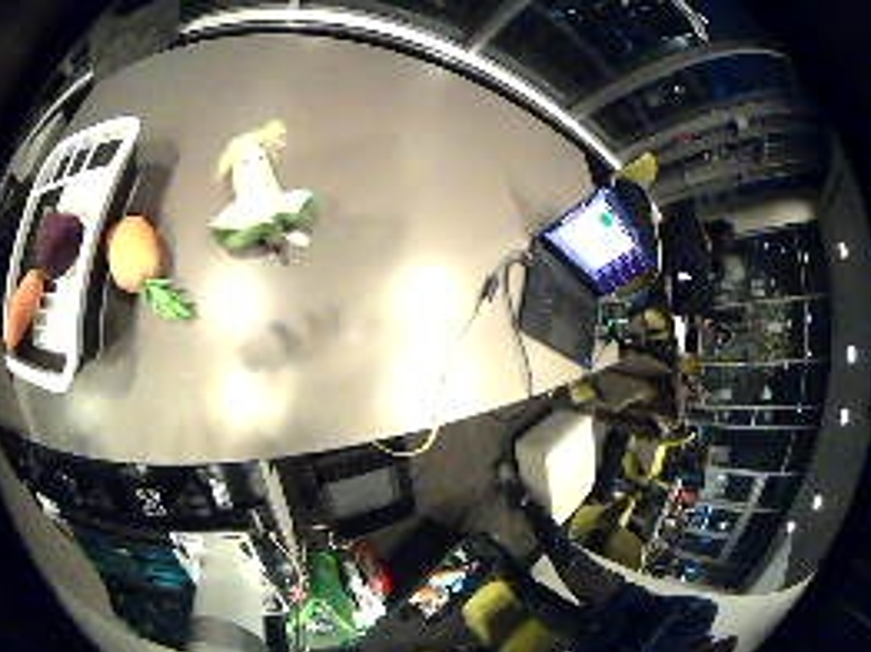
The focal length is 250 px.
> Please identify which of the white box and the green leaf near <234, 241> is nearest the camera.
I'd say the green leaf.
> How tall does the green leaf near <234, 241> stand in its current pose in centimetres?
It's 4.9 cm tall.
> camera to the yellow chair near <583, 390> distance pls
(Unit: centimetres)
Roughly 159.4 cm.
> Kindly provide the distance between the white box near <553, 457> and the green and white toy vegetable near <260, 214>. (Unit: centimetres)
Roughly 148.7 cm.
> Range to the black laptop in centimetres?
About 54.5 cm from the camera.
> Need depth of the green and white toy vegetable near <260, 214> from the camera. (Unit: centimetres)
That's 27.5 cm.
